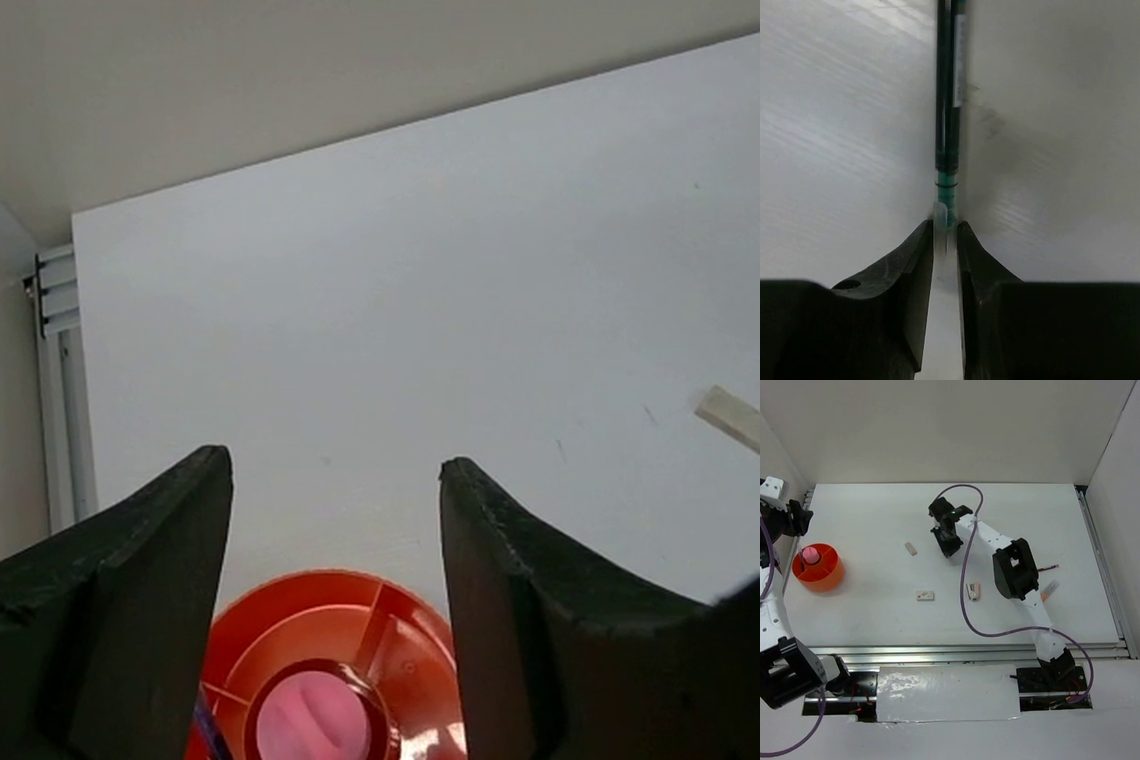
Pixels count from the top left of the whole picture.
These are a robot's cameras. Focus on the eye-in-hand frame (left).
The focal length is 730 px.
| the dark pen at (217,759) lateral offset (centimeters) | left by 5.9 |
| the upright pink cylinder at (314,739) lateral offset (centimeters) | left by 1.0 |
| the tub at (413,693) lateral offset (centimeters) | right by 3.3 |
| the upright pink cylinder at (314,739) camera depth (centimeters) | 25.9 |
